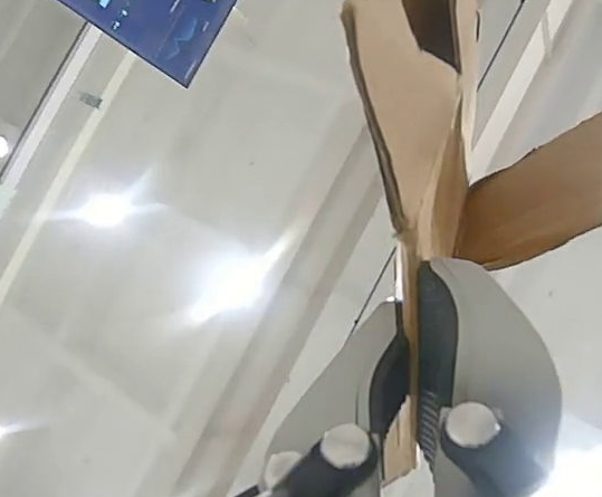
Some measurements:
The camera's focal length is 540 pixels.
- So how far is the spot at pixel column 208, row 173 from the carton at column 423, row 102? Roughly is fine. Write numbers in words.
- Four hundred fifty-five centimetres.
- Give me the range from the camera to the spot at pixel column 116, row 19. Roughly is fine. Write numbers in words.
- Three hundred thirty-nine centimetres.
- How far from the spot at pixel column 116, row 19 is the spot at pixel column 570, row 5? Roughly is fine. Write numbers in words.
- Three hundred twenty-eight centimetres.
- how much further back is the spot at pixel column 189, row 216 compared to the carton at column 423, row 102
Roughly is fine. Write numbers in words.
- Four hundred forty-one centimetres.
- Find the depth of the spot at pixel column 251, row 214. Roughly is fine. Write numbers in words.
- Four hundred twenty-seven centimetres.
